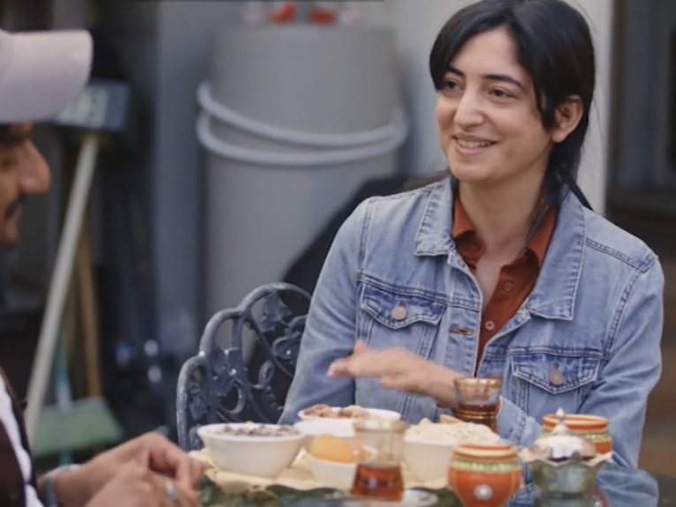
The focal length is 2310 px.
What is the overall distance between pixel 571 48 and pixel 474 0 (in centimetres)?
316

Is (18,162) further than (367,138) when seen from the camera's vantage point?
No

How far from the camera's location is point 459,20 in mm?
4423

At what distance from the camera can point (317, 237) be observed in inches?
315

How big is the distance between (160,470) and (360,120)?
490 cm

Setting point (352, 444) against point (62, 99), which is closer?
point (62, 99)

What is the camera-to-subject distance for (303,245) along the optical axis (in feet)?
26.7

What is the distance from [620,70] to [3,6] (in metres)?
3.81

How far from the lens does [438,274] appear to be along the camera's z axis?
4431mm

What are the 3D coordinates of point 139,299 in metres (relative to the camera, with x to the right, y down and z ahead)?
(-0.75, 0.17, 8.75)

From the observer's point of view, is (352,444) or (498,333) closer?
(352,444)

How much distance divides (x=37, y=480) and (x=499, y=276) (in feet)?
4.72

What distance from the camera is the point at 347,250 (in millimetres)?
4543

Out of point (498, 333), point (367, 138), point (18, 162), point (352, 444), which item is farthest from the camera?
point (367, 138)

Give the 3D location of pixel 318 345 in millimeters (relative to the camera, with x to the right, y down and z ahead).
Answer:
(-38, 178, 4473)

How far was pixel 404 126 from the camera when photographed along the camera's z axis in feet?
27.0

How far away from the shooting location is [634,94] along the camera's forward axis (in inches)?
467

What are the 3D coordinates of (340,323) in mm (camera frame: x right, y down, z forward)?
(5, 135, 4494)

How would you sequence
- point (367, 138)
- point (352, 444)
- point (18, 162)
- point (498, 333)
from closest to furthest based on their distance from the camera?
point (18, 162) → point (352, 444) → point (498, 333) → point (367, 138)

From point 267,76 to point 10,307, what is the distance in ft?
5.04

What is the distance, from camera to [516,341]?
4270 millimetres

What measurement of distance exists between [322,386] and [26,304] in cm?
466

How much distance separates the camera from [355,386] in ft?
14.6
